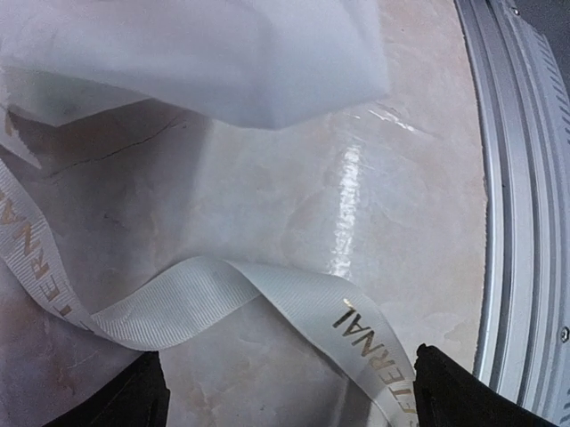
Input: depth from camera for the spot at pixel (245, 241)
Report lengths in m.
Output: I'd estimate 0.115 m.
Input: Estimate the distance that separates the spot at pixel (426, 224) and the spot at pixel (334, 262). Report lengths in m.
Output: ~0.047 m
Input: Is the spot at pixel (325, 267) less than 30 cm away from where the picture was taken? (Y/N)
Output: Y
